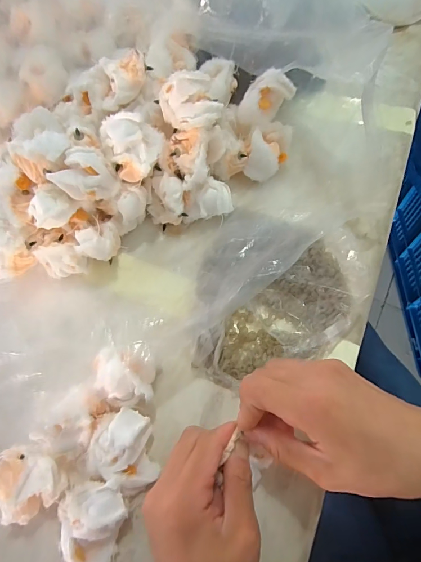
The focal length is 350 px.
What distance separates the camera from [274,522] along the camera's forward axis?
272 mm

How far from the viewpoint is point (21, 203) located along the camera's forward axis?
35.6 cm

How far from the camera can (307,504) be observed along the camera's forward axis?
0.27 metres

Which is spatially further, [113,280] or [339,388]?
[113,280]

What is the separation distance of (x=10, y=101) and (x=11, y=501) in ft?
1.36

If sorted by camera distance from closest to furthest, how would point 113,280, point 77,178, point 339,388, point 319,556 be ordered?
point 339,388 < point 77,178 < point 113,280 < point 319,556

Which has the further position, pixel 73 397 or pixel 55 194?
pixel 55 194

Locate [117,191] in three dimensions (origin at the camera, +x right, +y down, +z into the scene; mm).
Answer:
(-92, -89, 349)

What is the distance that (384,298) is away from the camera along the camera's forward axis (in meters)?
1.06

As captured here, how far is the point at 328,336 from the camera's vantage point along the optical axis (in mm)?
315

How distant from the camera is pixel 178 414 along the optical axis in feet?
1.01

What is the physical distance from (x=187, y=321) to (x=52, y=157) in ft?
0.65

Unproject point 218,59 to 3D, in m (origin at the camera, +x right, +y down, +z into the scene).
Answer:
(0.009, -0.257, 0.409)

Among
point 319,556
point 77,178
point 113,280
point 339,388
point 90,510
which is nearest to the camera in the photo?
point 339,388

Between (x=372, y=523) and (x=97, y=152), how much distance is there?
51.7 cm

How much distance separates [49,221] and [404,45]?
521mm

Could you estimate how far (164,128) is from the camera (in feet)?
1.19

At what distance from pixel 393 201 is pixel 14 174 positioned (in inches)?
15.60

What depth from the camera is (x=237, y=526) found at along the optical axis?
22.7cm

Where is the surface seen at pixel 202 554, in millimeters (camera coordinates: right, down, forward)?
(-5, 168, 215)

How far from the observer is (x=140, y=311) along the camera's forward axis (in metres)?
0.34

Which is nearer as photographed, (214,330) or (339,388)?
(339,388)

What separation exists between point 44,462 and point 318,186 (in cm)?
38.0
